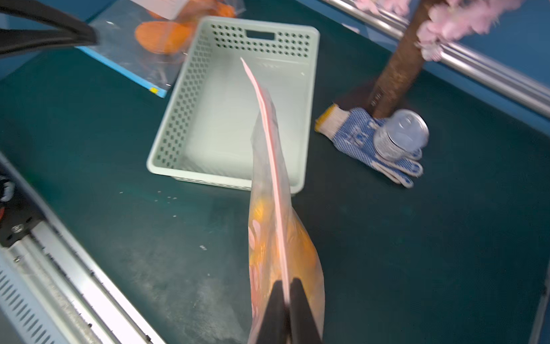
**Question:** Between the surface at (x=128, y=85) and the surface at (x=191, y=210), which is at greater depth?
**Answer:** The surface at (x=128, y=85)

**Question:** Can you tell if the surface at (x=136, y=268) is more than 20 cm away from the camera?
**Answer:** Yes

**Question:** For the surface at (x=333, y=262) and the surface at (x=442, y=29), how much farther from the camera is the first?
**Answer:** 14.1 cm

**Question:** If you measured straight from the surface at (x=62, y=333) to the surface at (x=128, y=85) with a ruler, what would you get?
**Answer:** 45.9 cm

**Question:** The surface at (x=200, y=157) — depth?
**Answer:** 46.5 cm

**Question:** distance the surface at (x=333, y=262) and the surface at (x=442, y=29)
**Answer:** 34.3 cm

